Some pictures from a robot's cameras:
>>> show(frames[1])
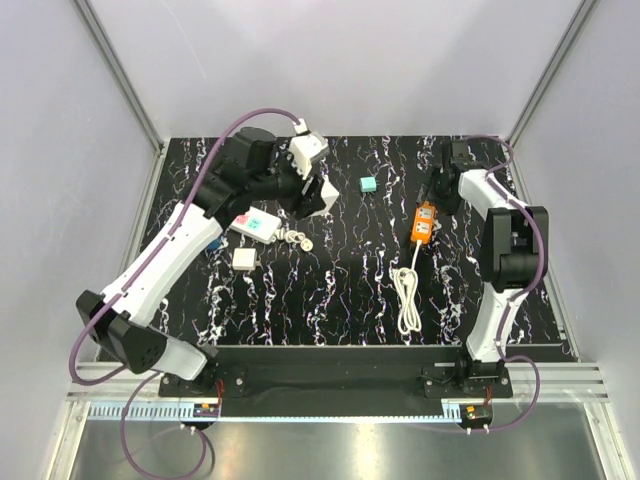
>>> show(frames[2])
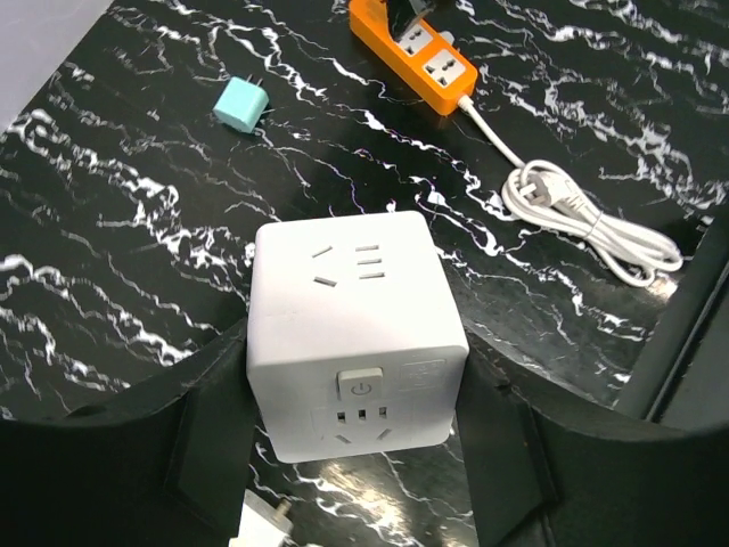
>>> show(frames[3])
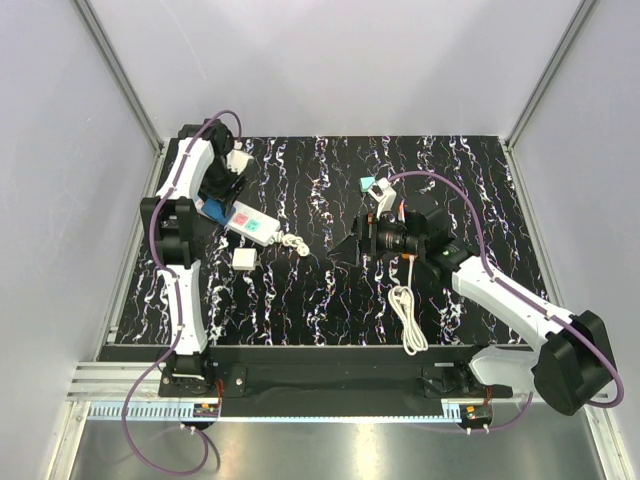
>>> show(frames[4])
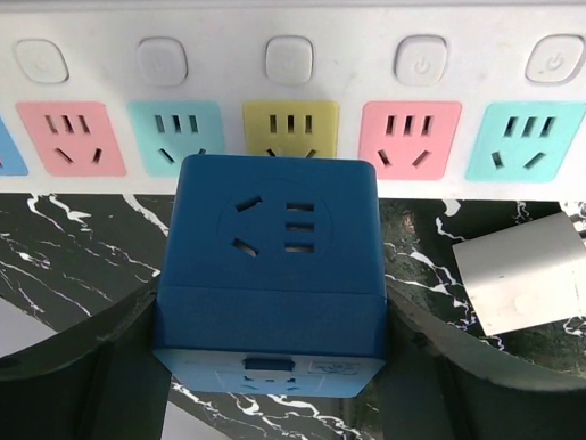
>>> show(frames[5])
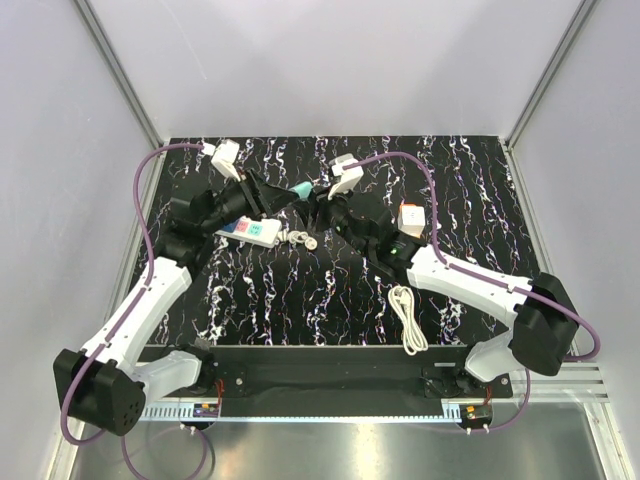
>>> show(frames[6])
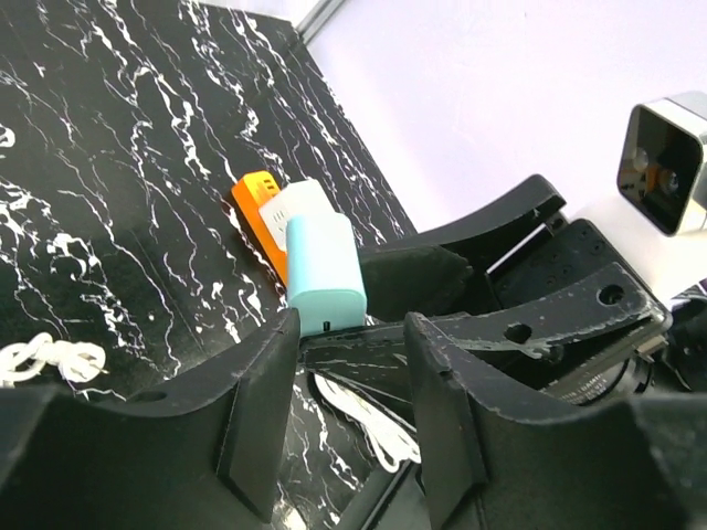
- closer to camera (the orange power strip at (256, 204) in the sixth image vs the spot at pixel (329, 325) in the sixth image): The spot at pixel (329, 325) in the sixth image.
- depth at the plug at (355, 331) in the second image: 11.7 centimetres.
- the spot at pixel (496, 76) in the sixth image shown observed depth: 72.6 centimetres.
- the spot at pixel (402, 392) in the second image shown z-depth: 12.4 centimetres.
